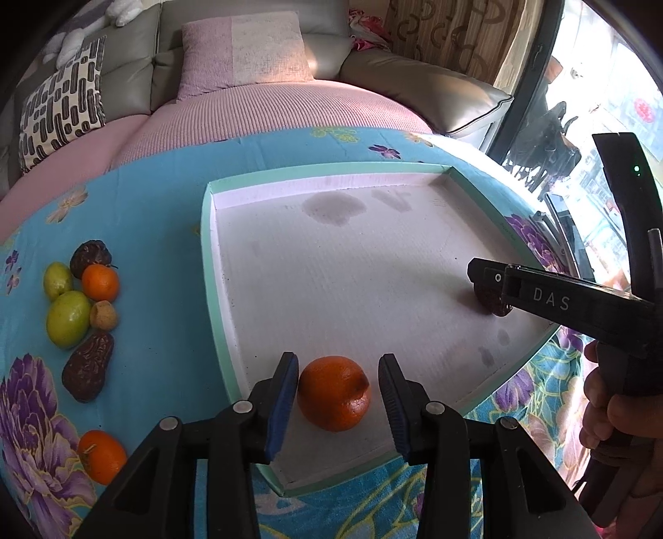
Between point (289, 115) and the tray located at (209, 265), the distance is 38.8 centimetres.
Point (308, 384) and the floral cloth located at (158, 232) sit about 19.8 centimetres from each other.
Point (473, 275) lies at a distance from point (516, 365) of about 8.0 centimetres.
